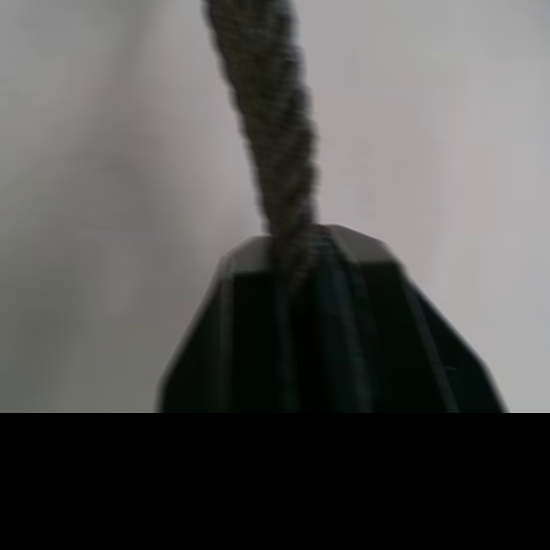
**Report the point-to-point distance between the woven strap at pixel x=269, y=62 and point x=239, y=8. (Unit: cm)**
0.8 cm.

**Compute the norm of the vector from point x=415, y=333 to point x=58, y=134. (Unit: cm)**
12.7 cm.

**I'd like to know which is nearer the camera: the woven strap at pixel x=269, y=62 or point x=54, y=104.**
The woven strap at pixel x=269, y=62.

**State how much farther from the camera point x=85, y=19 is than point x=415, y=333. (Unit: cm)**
10.2 cm.

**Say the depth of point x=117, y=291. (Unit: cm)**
14.8 cm.

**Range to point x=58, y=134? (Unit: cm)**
15.8 cm.

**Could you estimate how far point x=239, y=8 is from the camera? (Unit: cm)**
7.0 cm.

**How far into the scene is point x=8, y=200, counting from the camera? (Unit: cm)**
15.2 cm.

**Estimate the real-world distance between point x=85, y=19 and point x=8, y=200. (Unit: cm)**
5.9 cm.

